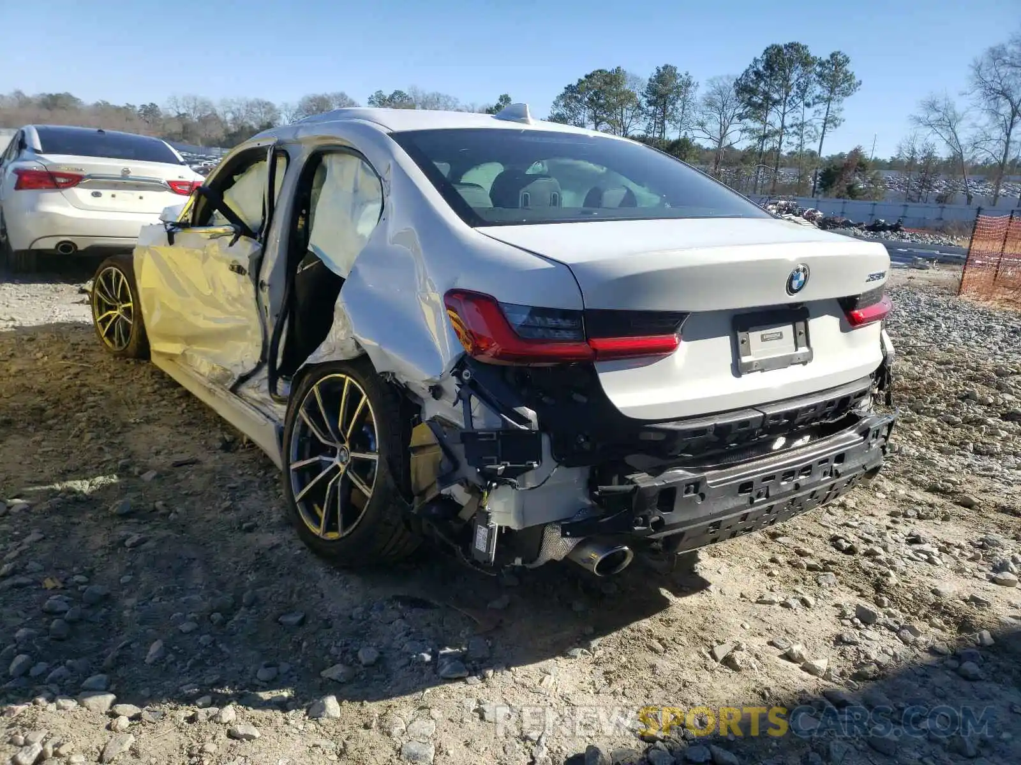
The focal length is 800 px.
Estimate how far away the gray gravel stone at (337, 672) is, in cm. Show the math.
Edge pixels: (323, 670), (353, 678)
True size ≈ 9.7 cm
Apparent size = sqrt((353 - 323)^2 + (678 - 670)^2) = 31 px
Distance from the camera = focal length * true size / apparent size = 800 * 9.7 / 31 = 250.3 cm
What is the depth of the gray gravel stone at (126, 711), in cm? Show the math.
Edge pixels: (112, 706), (140, 714)
True size ≈ 8.4 cm
Apparent size = sqrt((140 - 112)^2 + (714 - 706)^2) = 29 px
Distance from the camera = focal length * true size / apparent size = 800 * 8.4 / 29 = 231.7 cm
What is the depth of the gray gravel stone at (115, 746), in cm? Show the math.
Edge pixels: (99, 760), (134, 737)
True size ≈ 11.2 cm
Apparent size = sqrt((134 - 99)^2 + (760 - 737)^2) = 42 px
Distance from the camera = focal length * true size / apparent size = 800 * 11.2 / 42 = 213.3 cm
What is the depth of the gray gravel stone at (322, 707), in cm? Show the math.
Edge pixels: (307, 712), (340, 711)
True size ≈ 9.7 cm
Apparent size = sqrt((340 - 307)^2 + (712 - 711)^2) = 33 px
Distance from the camera = focal length * true size / apparent size = 800 * 9.7 / 33 = 235.2 cm
